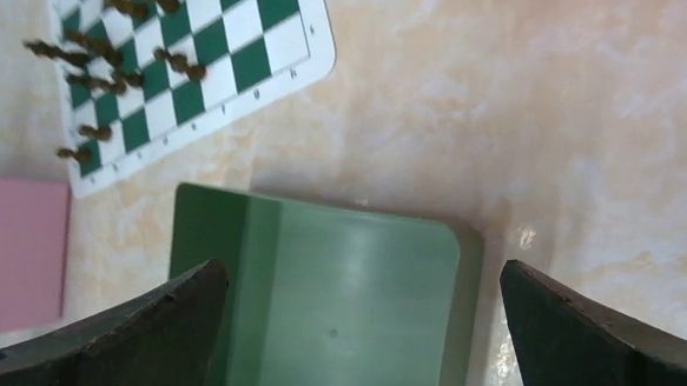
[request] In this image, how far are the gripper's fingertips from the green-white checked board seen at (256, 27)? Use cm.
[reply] The green-white checked board seen at (256, 27) is 28.9 cm away.
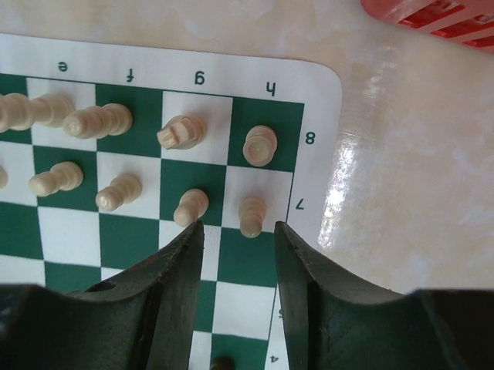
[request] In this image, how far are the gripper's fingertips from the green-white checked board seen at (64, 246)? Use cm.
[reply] The green-white checked board seen at (64, 246) is 11.7 cm away.
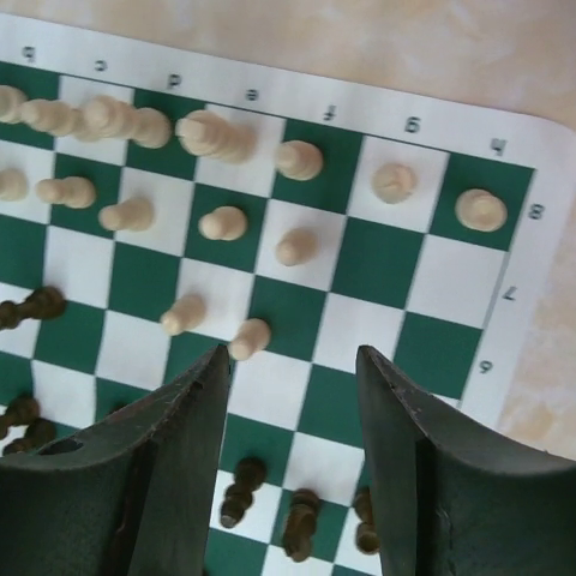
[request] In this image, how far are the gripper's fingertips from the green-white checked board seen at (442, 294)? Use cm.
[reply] The green-white checked board seen at (442, 294) is 9.8 cm away.
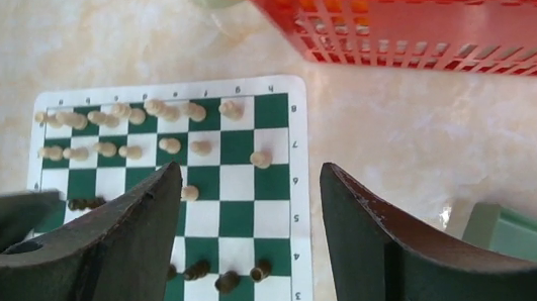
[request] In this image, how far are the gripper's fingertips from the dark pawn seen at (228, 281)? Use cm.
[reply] The dark pawn seen at (228, 281) is 26.2 cm away.
